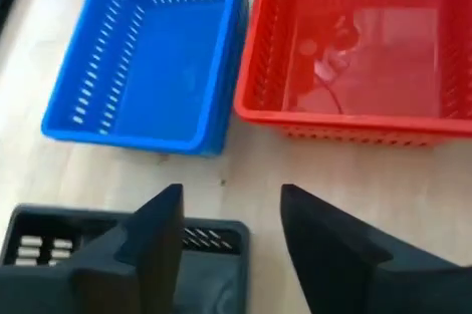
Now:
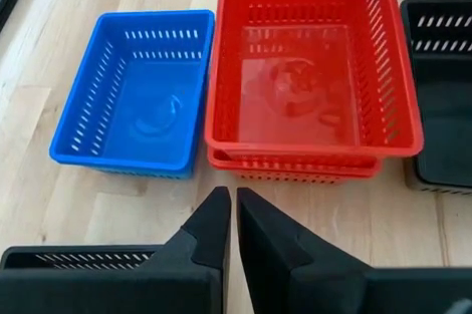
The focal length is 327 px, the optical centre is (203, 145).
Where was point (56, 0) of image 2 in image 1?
out of view
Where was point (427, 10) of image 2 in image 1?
out of view
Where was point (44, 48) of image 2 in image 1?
[62, 0]
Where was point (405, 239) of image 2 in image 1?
out of view
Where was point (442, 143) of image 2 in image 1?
out of view
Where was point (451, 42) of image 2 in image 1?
out of view
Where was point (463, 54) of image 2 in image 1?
out of view
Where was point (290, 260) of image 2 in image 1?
on the gripper
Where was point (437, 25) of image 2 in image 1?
out of view
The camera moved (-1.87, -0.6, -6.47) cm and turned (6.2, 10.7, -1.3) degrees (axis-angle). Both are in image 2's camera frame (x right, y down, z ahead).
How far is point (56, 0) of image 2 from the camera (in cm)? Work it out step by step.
In image 1: out of view, so can't triangulate
Depth by eye ≈ 43.2 cm
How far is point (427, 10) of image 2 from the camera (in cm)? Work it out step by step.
In image 1: out of view, so can't triangulate
Depth by eye ≈ 25.9 cm
